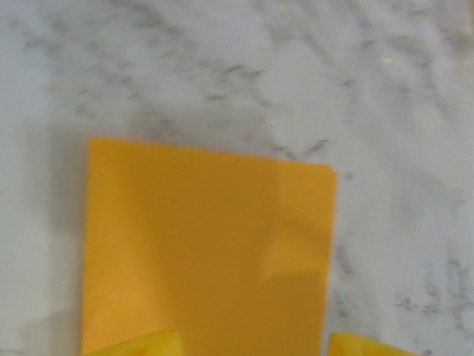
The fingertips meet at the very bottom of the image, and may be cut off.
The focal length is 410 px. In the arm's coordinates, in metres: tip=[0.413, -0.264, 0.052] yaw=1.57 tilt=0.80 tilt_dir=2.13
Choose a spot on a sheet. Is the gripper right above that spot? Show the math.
Sheet: at (207, 260)
Going straight down, the gripper lands at: (174, 311)
Gap right in the picture ≈ 0.012 m
Gap up in the picture ≈ 0.015 m
Picture right, in the arm's axes = (cos(yaw), sin(yaw)) = (cos(1.57), sin(1.57)) = (0.001, 1.000)
Picture up, in the arm's axes = (-sin(yaw), cos(yaw)) = (-1.000, 0.001)
Move = gap right · picture right + gap up · picture up = 0.012 · (0.001, 1.000) + 0.015 · (-1.000, 0.001) = (-0.015, 0.012) m
New position = tip + move = (0.413, -0.264) + (-0.015, 0.012) = (0.398, -0.252) m
Distance to move = √((-0.015)² + 0.012²) = 0.019 m
Lined up (within 0.02 m)? 0.019 < 0.02, so yes
